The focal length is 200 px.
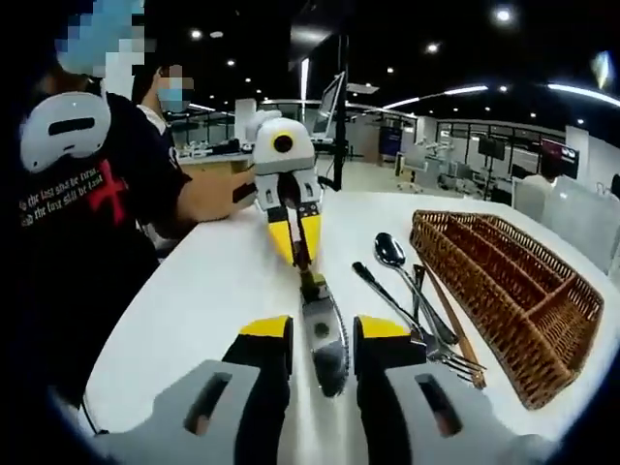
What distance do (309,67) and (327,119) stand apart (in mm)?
4546

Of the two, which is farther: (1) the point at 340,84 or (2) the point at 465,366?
(1) the point at 340,84

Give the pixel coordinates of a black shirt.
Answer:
(87, 213)

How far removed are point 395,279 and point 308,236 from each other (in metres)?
0.127

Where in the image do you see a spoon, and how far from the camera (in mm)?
(389,250), 273 mm

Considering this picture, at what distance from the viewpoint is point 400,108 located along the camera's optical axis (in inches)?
204.09

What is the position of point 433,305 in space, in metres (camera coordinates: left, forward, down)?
(-0.127, 0.194, 0.091)

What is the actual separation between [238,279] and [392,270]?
0.197 meters

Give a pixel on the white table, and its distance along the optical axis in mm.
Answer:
[213, 281], 216 mm

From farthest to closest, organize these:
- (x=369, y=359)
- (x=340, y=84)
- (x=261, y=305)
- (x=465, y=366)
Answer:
1. (x=340, y=84)
2. (x=261, y=305)
3. (x=465, y=366)
4. (x=369, y=359)

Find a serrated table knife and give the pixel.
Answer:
[325,341]

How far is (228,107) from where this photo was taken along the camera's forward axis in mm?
4904

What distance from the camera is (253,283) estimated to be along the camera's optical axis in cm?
22.3

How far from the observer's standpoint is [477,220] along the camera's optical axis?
332mm

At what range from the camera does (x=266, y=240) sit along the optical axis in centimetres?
31.9

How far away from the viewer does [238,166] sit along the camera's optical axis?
6.124ft

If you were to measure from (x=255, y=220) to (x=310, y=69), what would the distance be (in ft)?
16.495

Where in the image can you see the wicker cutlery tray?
(542, 320)

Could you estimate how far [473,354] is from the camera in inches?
4.70

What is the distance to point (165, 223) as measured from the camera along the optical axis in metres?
0.345

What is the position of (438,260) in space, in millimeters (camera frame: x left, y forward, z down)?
(-157, 239, 47)

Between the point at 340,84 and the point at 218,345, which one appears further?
the point at 340,84
